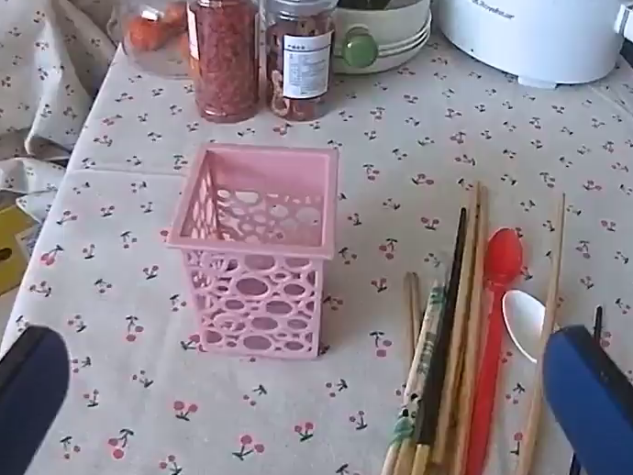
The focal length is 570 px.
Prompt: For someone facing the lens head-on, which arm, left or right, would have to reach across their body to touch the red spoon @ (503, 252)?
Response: right

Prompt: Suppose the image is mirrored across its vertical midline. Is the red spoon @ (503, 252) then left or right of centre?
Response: left

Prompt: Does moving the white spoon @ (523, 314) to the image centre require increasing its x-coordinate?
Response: no

